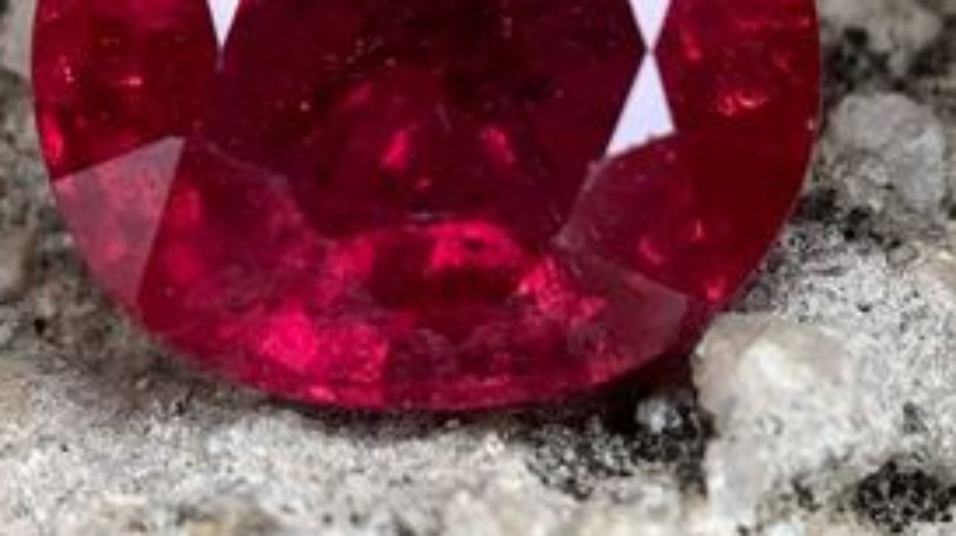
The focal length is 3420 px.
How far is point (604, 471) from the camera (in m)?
0.051
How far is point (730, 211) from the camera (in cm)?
5.1
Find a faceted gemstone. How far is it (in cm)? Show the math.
Position in the image: (421, 68)
Edges: (36, 75), (814, 61)
Apparent span = sqrt((814 - 36)^2 + (75 - 61)^2) = 778 px
Physical span ≈ 1.2 cm
Depth = focal length * physical span / apparent span = 3420 * 1.2 / 778 = 5.3 cm
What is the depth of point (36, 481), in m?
0.051
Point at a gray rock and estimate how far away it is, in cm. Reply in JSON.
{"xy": [849, 373], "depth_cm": 5.1}
